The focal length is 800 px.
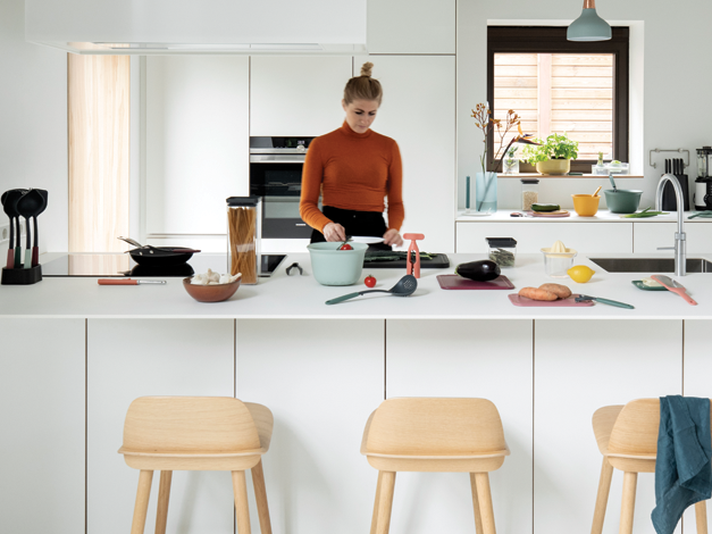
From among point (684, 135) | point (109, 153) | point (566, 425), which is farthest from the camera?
point (684, 135)

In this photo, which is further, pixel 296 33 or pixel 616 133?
pixel 616 133

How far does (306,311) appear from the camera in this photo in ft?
6.79

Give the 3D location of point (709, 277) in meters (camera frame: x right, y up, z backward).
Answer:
(1.14, -0.03, -2.58)

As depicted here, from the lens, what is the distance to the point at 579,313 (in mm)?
2037

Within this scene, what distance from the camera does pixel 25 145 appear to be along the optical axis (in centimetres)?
300

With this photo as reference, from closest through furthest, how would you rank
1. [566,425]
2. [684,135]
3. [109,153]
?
[566,425] → [109,153] → [684,135]

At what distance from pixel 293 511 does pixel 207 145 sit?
2.63 metres

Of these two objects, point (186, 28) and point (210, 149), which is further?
point (210, 149)

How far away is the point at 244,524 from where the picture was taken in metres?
1.88

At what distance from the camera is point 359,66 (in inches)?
172

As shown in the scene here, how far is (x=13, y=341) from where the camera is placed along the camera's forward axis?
228 cm

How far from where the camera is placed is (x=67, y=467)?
231cm

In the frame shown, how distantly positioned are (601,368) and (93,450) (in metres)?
1.46

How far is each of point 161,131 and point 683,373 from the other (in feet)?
10.4

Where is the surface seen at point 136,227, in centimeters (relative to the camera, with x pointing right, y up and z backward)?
(-119, 21, -440)

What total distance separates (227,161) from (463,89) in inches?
62.7

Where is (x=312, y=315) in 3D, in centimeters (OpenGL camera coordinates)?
(-11, -12, -205)

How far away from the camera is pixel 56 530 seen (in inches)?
92.0

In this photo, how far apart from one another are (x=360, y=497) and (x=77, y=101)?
7.68ft

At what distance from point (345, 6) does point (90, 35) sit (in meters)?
0.84

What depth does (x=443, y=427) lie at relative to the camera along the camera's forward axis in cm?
179
